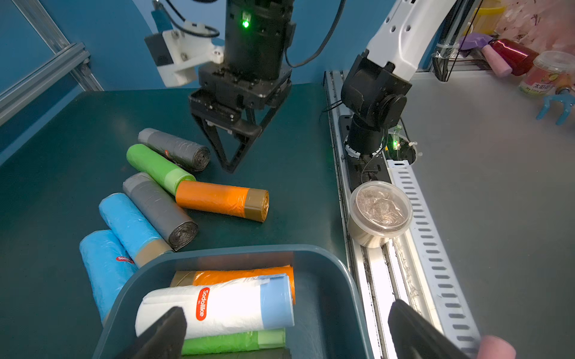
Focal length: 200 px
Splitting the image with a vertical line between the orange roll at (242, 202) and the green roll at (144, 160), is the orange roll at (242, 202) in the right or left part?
Right
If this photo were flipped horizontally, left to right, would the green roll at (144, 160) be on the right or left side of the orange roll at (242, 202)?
Right
